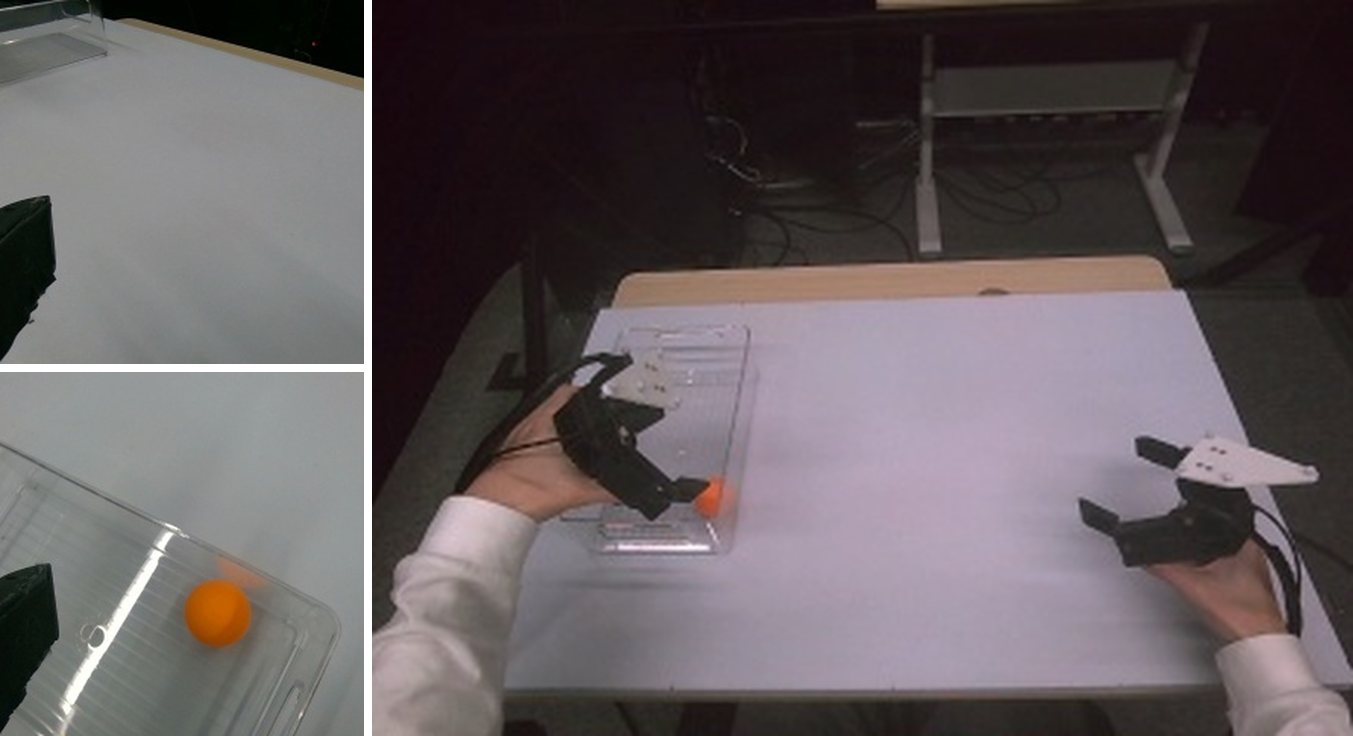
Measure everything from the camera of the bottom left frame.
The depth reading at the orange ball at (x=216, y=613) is 0.19 metres.
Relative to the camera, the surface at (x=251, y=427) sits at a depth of 0.26 metres.
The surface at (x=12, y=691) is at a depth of 0.07 metres.
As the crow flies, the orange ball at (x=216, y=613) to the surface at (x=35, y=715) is 0.16 metres.
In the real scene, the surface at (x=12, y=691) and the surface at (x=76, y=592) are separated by 0.19 metres, point to point.
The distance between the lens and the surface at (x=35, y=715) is 0.24 metres.
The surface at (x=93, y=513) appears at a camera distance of 0.27 metres.
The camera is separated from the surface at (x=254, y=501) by 0.24 metres.
